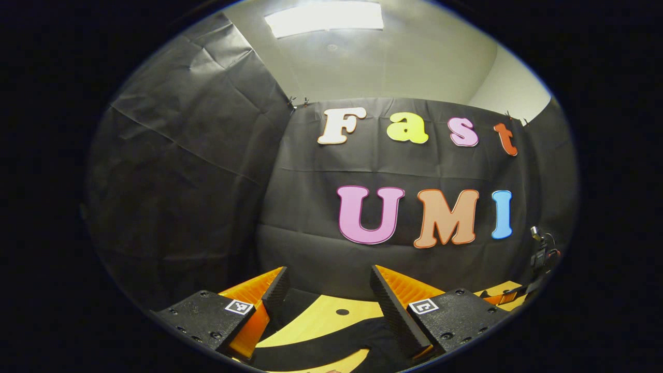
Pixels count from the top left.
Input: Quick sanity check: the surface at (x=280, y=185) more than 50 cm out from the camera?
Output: Yep
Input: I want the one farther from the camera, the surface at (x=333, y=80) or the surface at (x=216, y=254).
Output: The surface at (x=333, y=80)
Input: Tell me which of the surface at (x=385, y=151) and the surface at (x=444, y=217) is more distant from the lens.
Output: The surface at (x=385, y=151)
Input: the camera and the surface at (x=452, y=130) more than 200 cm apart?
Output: Nope
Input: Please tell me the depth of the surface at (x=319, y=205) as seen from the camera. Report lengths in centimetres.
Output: Around 84.5 cm
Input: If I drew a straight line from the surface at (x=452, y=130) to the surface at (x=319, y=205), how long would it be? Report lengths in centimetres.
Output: Around 93.3 cm
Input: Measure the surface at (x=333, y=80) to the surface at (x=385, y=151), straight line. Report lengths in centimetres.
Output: Around 200.4 cm
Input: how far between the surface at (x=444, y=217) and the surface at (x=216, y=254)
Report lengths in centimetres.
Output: Around 99.8 cm
